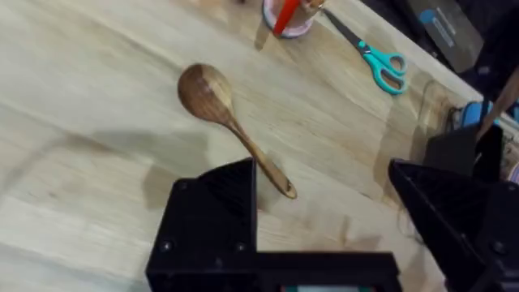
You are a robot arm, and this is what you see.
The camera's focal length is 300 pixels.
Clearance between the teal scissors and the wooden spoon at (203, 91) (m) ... 0.236
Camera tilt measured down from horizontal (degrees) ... 67
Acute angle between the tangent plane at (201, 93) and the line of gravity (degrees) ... 87
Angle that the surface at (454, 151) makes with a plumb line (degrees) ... 12
